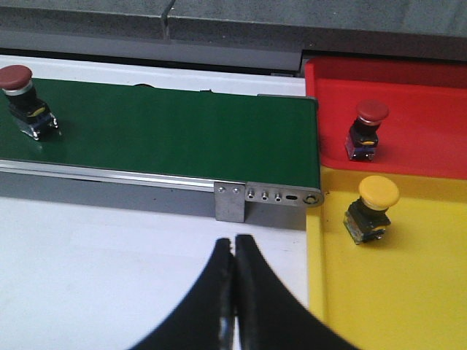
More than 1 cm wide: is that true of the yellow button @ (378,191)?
yes
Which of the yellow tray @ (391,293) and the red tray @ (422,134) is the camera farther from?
the red tray
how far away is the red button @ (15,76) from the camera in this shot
approximately 35.9 cm
